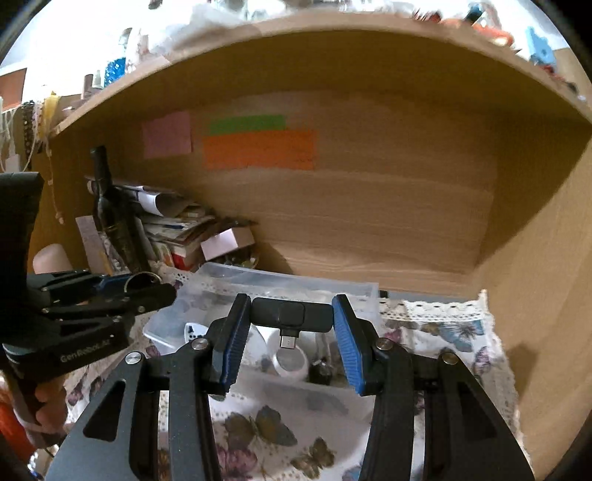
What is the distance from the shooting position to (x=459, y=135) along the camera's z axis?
0.248 meters

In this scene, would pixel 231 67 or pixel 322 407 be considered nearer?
pixel 231 67

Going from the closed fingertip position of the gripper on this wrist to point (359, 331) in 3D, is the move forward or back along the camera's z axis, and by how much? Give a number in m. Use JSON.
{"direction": "back", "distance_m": 0.044}

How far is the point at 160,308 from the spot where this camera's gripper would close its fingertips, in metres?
0.103

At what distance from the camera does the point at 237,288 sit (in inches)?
14.34

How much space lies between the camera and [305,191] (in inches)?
14.42

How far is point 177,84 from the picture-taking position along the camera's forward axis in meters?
0.183

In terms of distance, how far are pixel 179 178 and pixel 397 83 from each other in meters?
0.421

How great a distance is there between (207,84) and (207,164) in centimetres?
19.2

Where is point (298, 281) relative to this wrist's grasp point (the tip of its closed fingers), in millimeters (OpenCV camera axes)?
(10, 13, 187)

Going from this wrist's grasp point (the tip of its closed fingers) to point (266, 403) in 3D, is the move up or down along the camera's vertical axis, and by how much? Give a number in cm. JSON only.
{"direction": "down", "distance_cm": 14.0}

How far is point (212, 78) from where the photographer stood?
192 millimetres

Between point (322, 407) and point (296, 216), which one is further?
point (296, 216)

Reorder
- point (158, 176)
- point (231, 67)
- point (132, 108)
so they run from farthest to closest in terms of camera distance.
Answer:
point (158, 176)
point (132, 108)
point (231, 67)

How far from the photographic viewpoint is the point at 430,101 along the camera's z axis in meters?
0.238

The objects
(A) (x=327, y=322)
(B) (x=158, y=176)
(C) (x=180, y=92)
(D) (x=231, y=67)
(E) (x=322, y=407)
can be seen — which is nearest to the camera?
(A) (x=327, y=322)

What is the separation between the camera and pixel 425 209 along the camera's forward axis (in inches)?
12.61

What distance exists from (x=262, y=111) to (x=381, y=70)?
0.682 feet

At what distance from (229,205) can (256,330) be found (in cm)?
23.5

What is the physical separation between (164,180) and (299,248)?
0.325 meters

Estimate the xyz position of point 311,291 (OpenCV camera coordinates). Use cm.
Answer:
(3.3, 7.0, 34.8)

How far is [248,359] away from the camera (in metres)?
0.267

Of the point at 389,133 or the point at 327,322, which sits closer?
the point at 327,322

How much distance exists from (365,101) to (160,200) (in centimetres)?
35.7

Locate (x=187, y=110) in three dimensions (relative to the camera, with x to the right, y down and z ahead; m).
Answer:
(-0.194, -0.255, 0.344)

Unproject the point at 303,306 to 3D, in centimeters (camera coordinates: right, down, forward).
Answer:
(0.7, 3.2, 11.7)

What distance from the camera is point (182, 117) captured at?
1.160 feet
